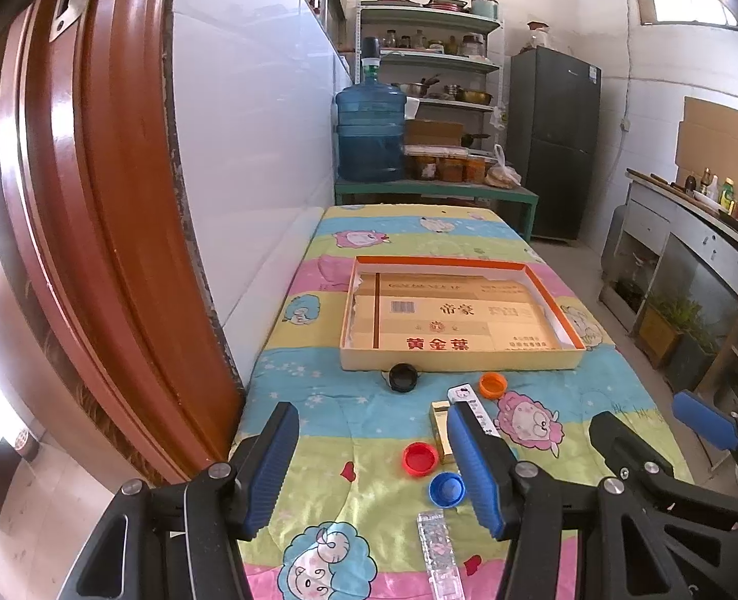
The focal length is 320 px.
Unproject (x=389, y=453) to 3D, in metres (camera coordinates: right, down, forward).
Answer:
(0.018, 0.135, 0.256)

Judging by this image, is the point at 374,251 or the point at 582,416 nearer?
the point at 582,416

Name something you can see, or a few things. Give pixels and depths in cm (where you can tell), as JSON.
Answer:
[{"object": "clear lighter", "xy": [441, 558]}, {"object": "blue cap", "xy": [446, 489], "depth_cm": 21.7}, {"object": "shallow cardboard box", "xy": [460, 363], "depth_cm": 33.1}, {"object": "red cap", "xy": [420, 458], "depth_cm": 25.1}]

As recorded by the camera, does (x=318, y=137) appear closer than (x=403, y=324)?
No

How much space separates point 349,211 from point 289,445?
2.657 ft

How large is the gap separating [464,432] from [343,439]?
7.87 inches

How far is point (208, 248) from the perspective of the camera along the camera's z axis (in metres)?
0.259

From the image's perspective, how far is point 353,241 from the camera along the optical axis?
655 millimetres

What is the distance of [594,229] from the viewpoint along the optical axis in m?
1.956

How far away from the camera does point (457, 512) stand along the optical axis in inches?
8.04

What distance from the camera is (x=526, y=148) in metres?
1.784

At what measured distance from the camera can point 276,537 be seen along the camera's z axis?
185 mm

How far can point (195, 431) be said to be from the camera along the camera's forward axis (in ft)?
0.775

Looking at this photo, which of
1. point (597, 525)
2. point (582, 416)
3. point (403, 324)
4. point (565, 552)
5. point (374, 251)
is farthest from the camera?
point (374, 251)

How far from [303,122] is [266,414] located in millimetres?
583

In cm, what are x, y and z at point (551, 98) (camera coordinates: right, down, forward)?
(119.2, -137.1, 152.3)

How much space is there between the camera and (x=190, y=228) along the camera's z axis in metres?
0.226

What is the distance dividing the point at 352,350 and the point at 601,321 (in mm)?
1510
